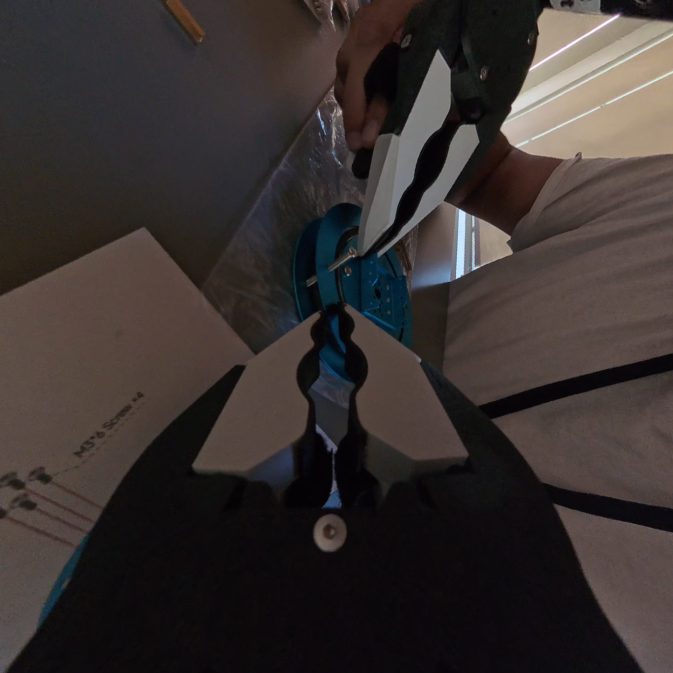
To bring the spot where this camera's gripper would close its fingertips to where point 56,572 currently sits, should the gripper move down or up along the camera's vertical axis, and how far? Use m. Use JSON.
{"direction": "down", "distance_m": 0.073}

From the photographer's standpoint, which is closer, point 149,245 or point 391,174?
point 149,245

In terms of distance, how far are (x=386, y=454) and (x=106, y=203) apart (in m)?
0.116

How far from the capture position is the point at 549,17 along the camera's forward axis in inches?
161.77

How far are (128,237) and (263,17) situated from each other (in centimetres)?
18.6

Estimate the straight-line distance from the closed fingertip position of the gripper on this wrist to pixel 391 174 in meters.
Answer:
0.079

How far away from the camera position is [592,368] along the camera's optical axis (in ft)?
0.820

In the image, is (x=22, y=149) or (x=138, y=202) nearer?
(x=22, y=149)

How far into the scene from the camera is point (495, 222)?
1.340 feet

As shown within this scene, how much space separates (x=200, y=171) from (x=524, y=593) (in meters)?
0.162

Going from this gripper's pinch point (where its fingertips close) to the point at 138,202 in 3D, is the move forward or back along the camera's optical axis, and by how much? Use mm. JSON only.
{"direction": "back", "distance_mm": 52}

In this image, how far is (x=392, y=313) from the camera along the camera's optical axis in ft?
0.677

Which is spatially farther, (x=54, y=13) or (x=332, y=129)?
(x=332, y=129)

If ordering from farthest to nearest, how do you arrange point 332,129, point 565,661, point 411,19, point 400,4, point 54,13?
point 332,129, point 400,4, point 411,19, point 54,13, point 565,661

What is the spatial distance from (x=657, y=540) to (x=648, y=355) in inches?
5.26

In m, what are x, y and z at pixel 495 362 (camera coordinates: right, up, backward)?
(0.175, -0.029, -0.310)

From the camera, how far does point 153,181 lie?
10.6 centimetres

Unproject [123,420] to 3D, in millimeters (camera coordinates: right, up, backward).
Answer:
(-65, -25, -86)

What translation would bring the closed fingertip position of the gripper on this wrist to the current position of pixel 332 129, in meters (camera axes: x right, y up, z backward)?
(-0.003, 0.150, -0.071)

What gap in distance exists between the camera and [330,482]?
0.152 meters

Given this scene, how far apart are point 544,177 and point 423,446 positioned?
43.5 centimetres

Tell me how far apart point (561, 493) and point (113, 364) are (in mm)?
308

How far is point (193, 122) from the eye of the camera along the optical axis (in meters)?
0.124

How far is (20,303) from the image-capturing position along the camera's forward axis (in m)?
0.073

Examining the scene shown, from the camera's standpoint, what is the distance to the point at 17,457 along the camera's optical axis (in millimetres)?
68

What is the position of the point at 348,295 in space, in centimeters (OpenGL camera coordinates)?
(0.7, 2.4, -16.6)

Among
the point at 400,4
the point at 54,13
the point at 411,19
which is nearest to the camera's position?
the point at 54,13
